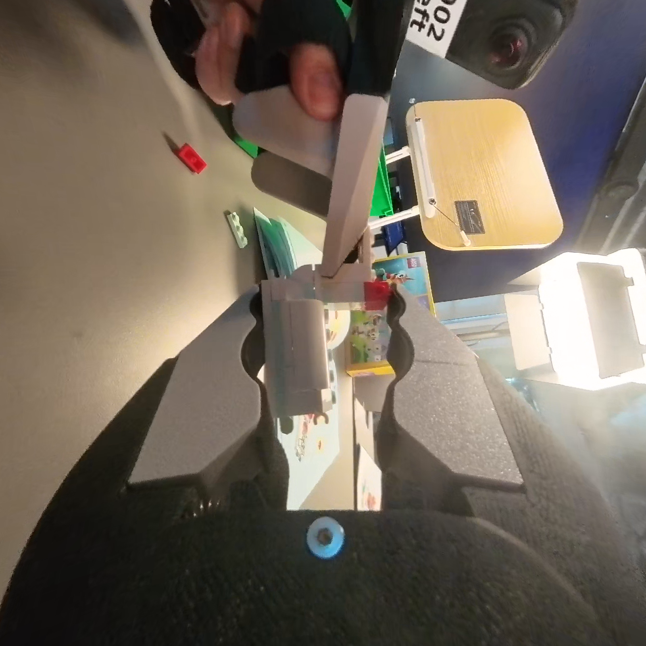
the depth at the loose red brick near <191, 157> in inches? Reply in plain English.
From where the picture was taken, the loose red brick near <191, 157> is about 7.1 in away.
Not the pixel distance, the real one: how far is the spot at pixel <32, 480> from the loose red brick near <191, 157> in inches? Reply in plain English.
The spot at pixel <32, 480> and the loose red brick near <191, 157> sit about 6.5 in from each other.
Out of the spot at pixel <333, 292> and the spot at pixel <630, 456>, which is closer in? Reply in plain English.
Of the spot at pixel <333, 292> and the spot at pixel <630, 456>, the camera is closer to the spot at pixel <333, 292>.
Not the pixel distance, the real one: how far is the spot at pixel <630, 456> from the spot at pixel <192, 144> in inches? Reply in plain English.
The distance separating the spot at pixel <630, 456> and the spot at pixel <192, 144> is roughly 190.5 in.
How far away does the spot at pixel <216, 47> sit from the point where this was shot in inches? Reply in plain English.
From where the picture was taken, the spot at pixel <216, 47> is about 5.2 in away.
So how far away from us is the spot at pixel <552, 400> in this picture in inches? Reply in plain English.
The spot at pixel <552, 400> is at a depth of 175.3 in.
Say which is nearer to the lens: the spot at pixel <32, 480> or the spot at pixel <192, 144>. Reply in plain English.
In the depth comparison of the spot at pixel <32, 480> and the spot at pixel <192, 144>, the closer one is the spot at pixel <32, 480>.
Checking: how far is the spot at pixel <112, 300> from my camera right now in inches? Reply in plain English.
The spot at pixel <112, 300> is at a depth of 5.1 in.
